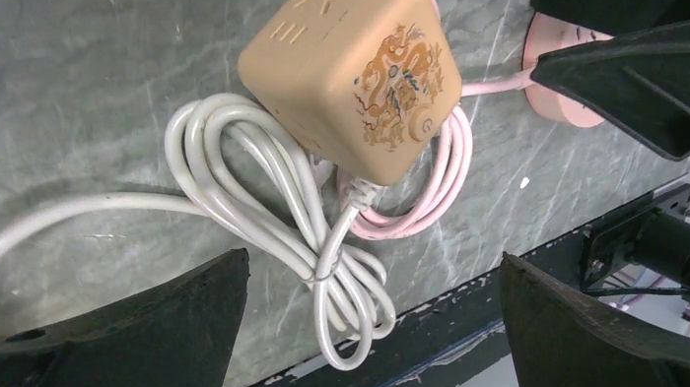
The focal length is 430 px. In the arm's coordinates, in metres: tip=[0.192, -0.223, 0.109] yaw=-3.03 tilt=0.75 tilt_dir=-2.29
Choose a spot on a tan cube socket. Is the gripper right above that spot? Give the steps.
Tan cube socket: at (349, 70)
Spot straight below the gripper: (288, 193)
Offset right in the image ≈ -0.002 m
Offset up in the image ≈ 0.063 m
Image right, in the arm's axes = (cos(yaw), sin(yaw)) = (cos(-3.03), sin(-3.03)) = (-0.994, -0.111)
Image up, in the arm's axes = (-sin(yaw), cos(yaw)) = (0.111, -0.994)
Move = offset right × image right + offset up × image up = -0.002 × (-0.994, -0.111) + 0.063 × (0.111, -0.994) = (0.009, -0.062) m
Target = tip + move = (0.192, -0.223) + (0.009, -0.062) = (0.201, -0.285) m
Length of the move = √(0.009² + (-0.062)²) = 0.063 m
Lined up (within 0.02 m)? 0.063 ≥ 0.02, so no
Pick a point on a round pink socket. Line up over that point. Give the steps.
Round pink socket: at (555, 34)
Spot straight below the gripper: (288, 193)
Offset right in the image ≈ 0.182 m
Offset up in the image ≈ 0.071 m
Image right, in the arm's axes = (cos(yaw), sin(yaw)) = (cos(-3.03), sin(-3.03)) = (-0.994, -0.111)
Image up, in the arm's axes = (-sin(yaw), cos(yaw)) = (0.111, -0.994)
Move = offset right × image right + offset up × image up = 0.182 × (-0.994, -0.111) + 0.071 × (0.111, -0.994) = (-0.173, -0.091) m
Target = tip + move = (0.192, -0.223) + (-0.173, -0.091) = (0.019, -0.314) m
Length of the move = √((-0.173)² + (-0.091)²) = 0.195 m
Lined up before the move (within 0.02 m)? 0.195 ≥ 0.02, so no
